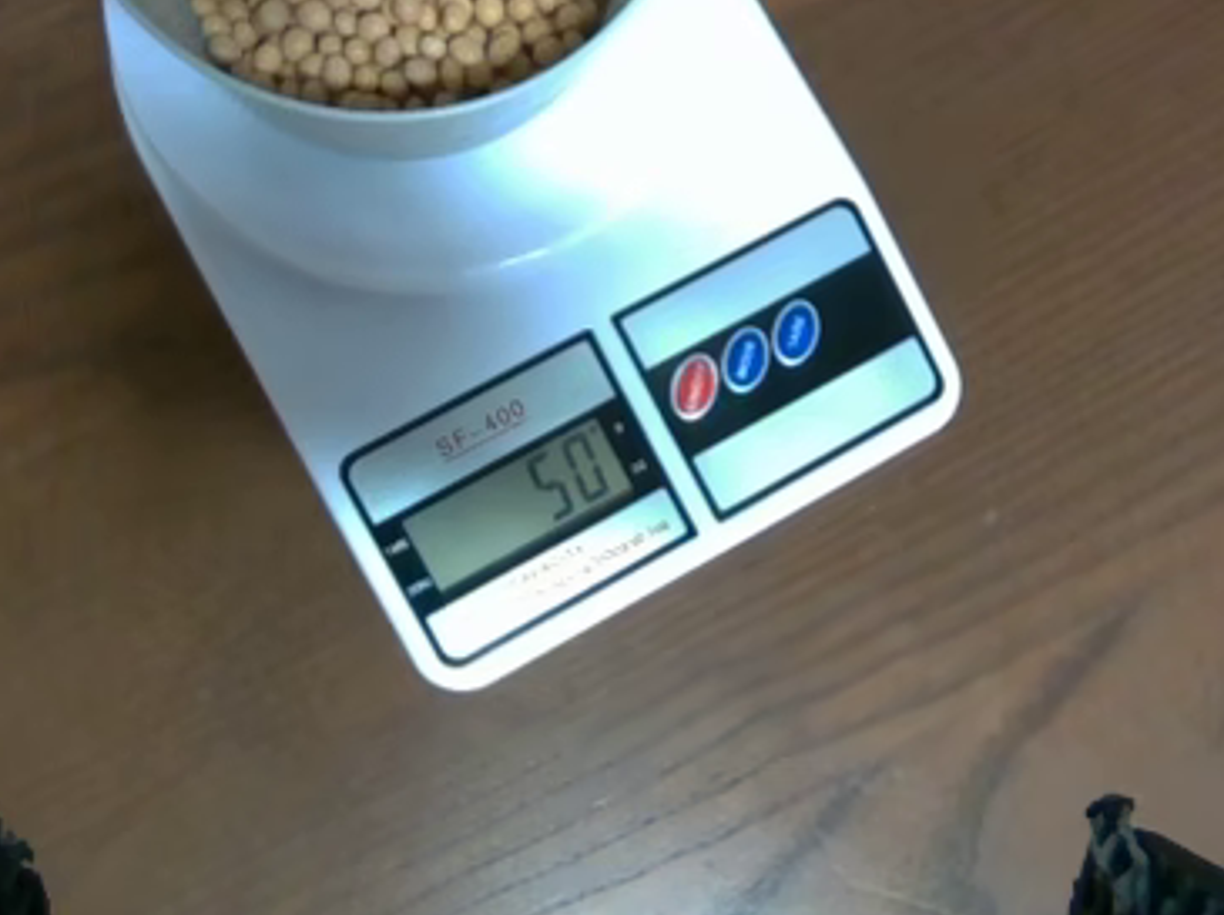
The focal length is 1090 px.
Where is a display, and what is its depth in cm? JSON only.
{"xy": [534, 501], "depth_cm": 25.6}
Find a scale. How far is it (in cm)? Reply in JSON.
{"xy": [565, 289], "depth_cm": 25.8}
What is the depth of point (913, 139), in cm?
29.4
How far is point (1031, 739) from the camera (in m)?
0.277
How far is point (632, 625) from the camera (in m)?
0.273
